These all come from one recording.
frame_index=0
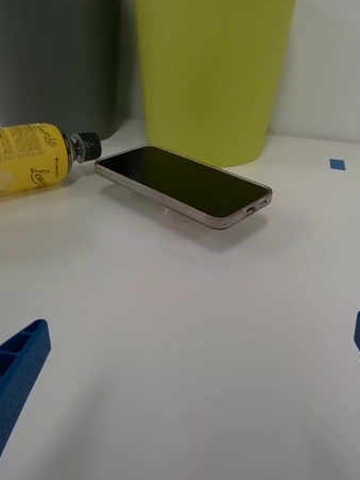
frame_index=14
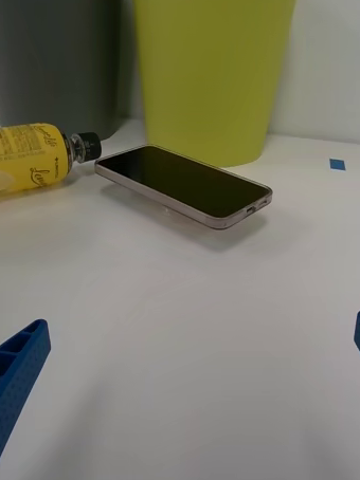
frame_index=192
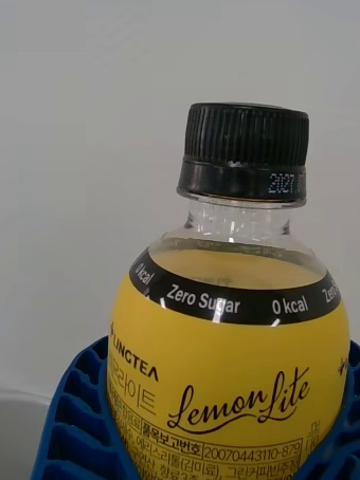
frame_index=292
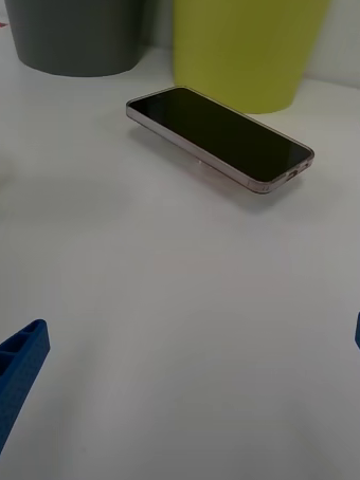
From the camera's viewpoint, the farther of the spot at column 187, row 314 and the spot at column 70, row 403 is the spot at column 187, row 314.
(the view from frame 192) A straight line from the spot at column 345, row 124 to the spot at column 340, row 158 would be 26 mm long.
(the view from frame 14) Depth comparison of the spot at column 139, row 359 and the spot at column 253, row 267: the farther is the spot at column 253, row 267.
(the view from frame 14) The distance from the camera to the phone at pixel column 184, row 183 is 368 mm.
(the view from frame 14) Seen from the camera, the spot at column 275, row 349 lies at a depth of 258 mm.
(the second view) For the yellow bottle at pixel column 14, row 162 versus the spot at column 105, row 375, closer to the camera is the spot at column 105, row 375.
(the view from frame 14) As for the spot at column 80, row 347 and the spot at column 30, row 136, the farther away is the spot at column 30, row 136.
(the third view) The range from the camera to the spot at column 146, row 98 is 319 mm.
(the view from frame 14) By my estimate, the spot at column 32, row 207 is 402 mm from the camera.
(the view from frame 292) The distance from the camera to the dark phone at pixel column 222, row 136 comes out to 343 mm.
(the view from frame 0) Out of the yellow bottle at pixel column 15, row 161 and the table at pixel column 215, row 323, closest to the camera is the table.
